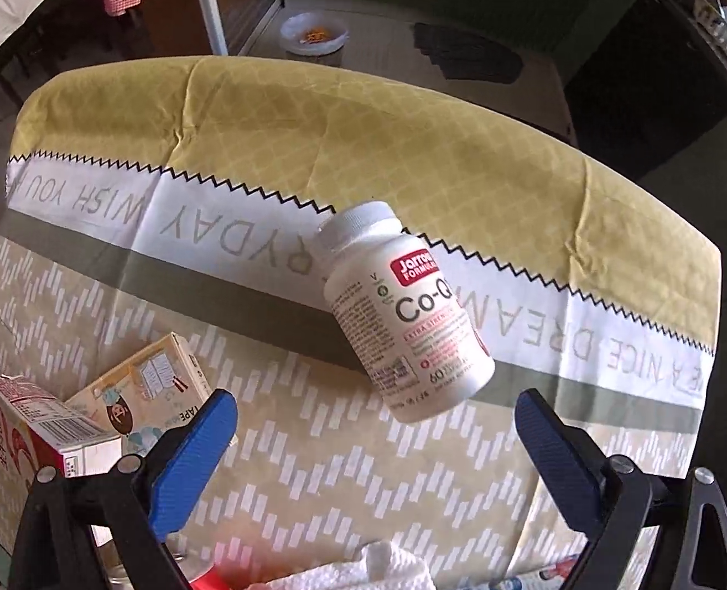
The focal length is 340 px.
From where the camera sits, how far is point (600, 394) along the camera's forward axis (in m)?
0.163

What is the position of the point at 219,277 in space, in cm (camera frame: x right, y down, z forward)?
(-7.1, -0.9, 15.8)

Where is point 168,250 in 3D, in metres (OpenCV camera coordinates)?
(-0.103, -0.024, 0.157)

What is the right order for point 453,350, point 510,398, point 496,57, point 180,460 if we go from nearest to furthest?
point 180,460 → point 453,350 → point 510,398 → point 496,57

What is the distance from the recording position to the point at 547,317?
16.9 cm

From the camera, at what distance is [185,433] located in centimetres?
7.9

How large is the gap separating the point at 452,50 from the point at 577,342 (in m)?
1.491

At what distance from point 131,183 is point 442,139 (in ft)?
0.599

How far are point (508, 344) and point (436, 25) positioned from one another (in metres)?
1.655

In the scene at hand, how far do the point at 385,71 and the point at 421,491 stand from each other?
52.82 inches

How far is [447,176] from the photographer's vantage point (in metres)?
0.171

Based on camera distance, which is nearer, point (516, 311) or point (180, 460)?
point (180, 460)

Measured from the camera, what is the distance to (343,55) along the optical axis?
109.2 centimetres

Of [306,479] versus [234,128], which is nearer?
[306,479]

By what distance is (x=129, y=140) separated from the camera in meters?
0.166

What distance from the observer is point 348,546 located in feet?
0.446

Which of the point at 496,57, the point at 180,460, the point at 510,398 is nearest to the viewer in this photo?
the point at 180,460

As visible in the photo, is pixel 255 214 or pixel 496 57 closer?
pixel 255 214

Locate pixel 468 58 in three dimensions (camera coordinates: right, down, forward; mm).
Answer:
(443, -1022, 1154)

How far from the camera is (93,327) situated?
14.4cm

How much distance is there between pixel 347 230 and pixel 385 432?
0.094m

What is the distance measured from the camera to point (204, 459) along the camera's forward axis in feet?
0.271

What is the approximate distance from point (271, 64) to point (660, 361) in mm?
321
